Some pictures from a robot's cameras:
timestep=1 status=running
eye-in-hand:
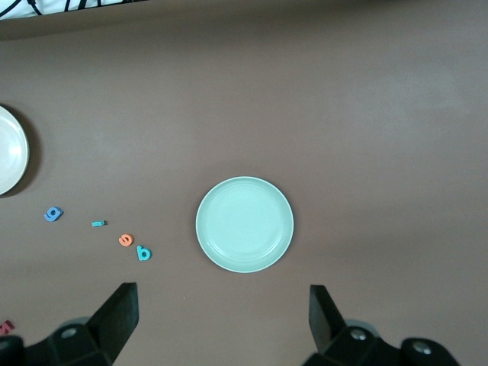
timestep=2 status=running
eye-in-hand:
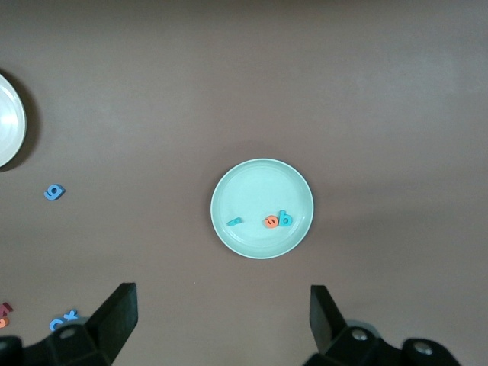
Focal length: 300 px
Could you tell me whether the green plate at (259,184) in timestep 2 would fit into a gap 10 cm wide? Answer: No
